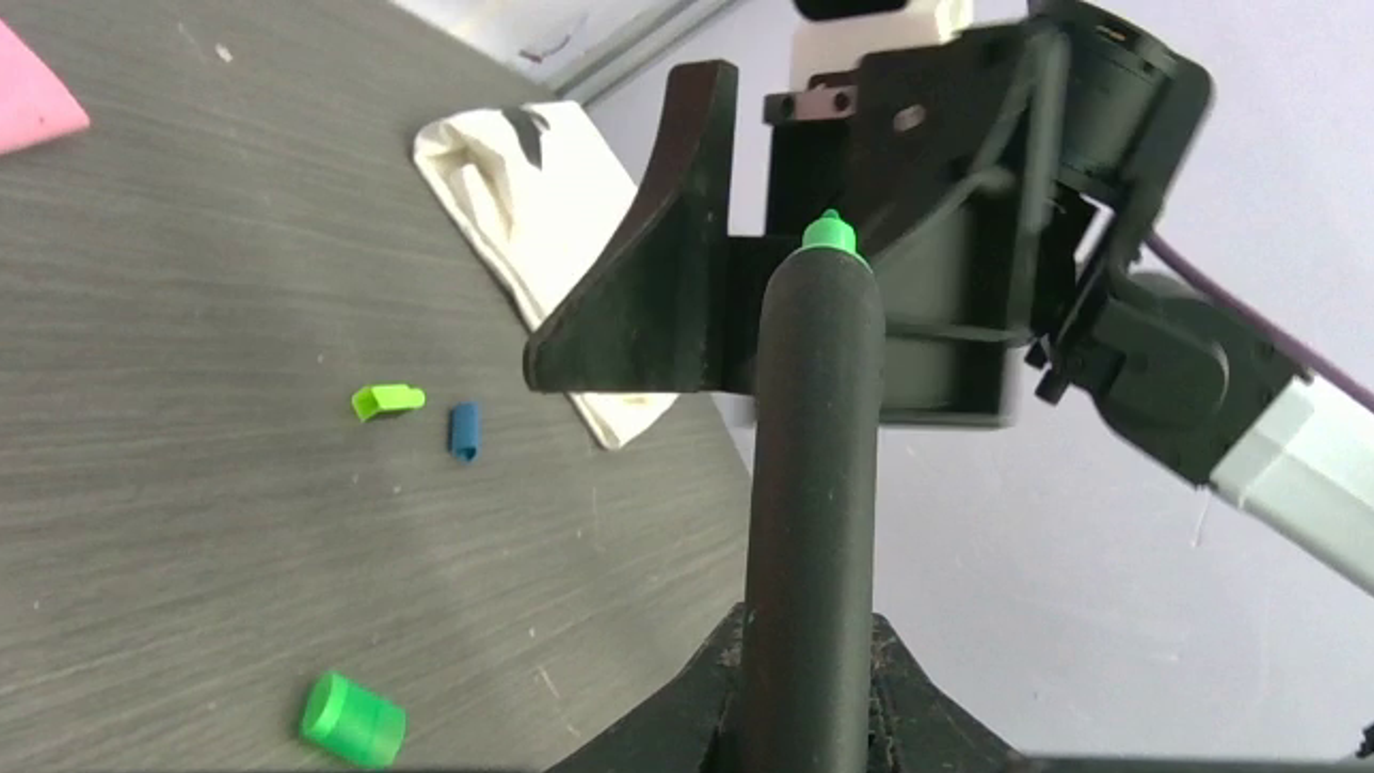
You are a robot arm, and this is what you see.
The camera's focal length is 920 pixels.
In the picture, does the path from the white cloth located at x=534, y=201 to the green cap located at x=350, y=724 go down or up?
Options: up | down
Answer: down
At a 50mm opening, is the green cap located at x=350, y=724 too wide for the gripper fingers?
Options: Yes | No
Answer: No
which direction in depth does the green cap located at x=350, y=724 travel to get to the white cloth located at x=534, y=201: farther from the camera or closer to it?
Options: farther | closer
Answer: farther
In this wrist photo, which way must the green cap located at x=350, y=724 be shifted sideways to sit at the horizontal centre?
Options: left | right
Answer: right
